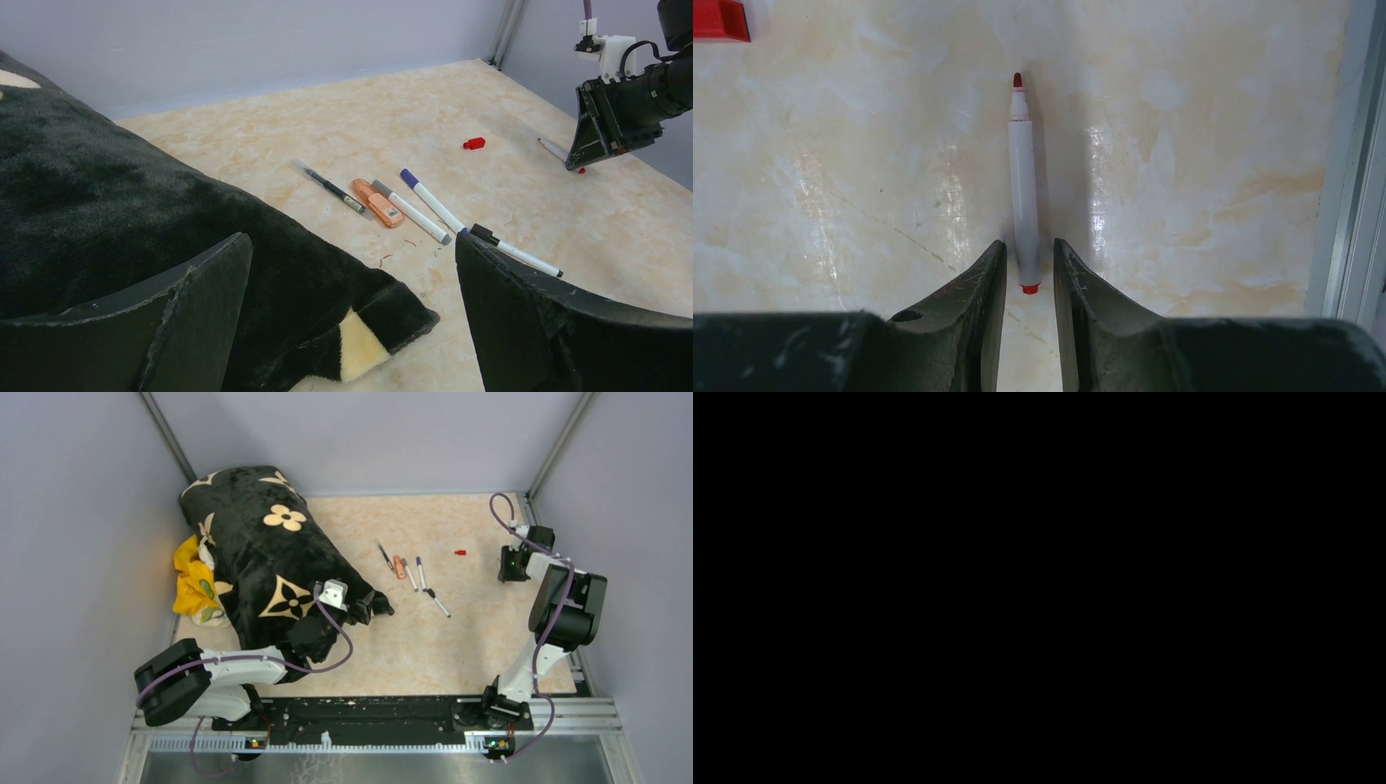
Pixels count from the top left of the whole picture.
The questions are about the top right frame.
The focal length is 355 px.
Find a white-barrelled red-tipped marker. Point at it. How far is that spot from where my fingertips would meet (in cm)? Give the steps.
Where the fingertips would meet: pixel (1029, 247), depth ~ 14.9 cm
White-barrelled red-tipped marker: pixel (1024, 176), depth ~ 14.3 cm
Ahead = object depth - fingertip depth = 14.3 - 14.9 = -0.6 cm
Right of the fingertips ~ -0.2 cm
Down from the fingertips ~ -2.9 cm
Distance = sqrt(ahead**2 + right**2 + down**2) = sqrt((-0.6)**2 + (-0.2)**2 + (-2.9)**2) = 3.0 cm
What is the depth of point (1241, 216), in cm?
14.8
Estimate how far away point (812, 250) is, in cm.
15.4
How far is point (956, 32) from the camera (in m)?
0.130
